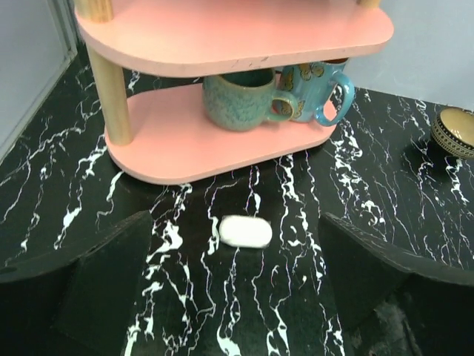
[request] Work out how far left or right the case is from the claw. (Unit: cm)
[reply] right 1.2
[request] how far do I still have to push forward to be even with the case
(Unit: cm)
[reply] 10.4
